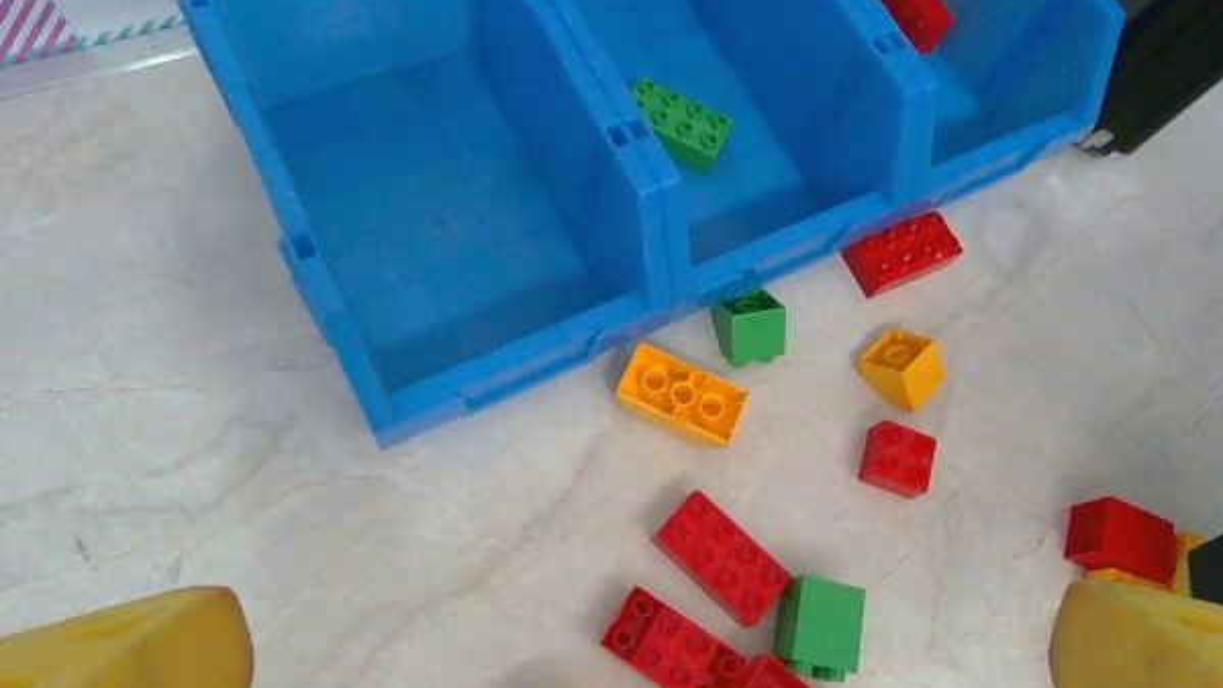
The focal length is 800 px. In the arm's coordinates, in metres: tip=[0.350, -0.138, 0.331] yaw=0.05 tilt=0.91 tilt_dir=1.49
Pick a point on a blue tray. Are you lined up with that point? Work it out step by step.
Blue tray: at (636, 170)
Going straight down, the gripper lands at: (532, 686)
Offset right in the image ≈ 0.030 m
Offset up in the image ≈ 0.206 m
Image right, in the arm's axes = (cos(yaw), sin(yaw)) = (cos(0.05), sin(0.05)) = (0.999, 0.050)
Image up, in the arm's axes = (-sin(yaw), cos(yaw)) = (-0.050, 0.999)
Move = offset right · image right + offset up · image up = 0.030 · (0.999, 0.050) + 0.206 · (-0.050, 0.999) = (0.020, 0.207) m
Goal = tip + move = (0.350, -0.138) + (0.020, 0.207) = (0.370, 0.069) m
Distance to move = √(0.020² + 0.207²) = 0.208 m
Lined up (within 0.02 m)? 0.208 ≥ 0.02, so no
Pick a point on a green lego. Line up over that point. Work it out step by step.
Green lego: at (680, 125)
Going straight down, the gripper lands at: (532, 686)
Offset right in the image ≈ 0.071 m
Offset up in the image ≈ 0.303 m
Image right, in the arm's axes = (cos(yaw), sin(yaw)) = (cos(0.05), sin(0.05)) = (0.999, 0.050)
Image up, in the arm's axes = (-sin(yaw), cos(yaw)) = (-0.050, 0.999)
Move = offset right · image right + offset up · image up = 0.071 · (0.999, 0.050) + 0.303 · (-0.050, 0.999) = (0.056, 0.306) m
Goal = tip + move = (0.350, -0.138) + (0.056, 0.306) = (0.406, 0.168) m
Distance to move = √(0.056² + 0.306²) = 0.311 m
Lined up before moving (within 0.02 m)? 0.311 ≥ 0.02, so no
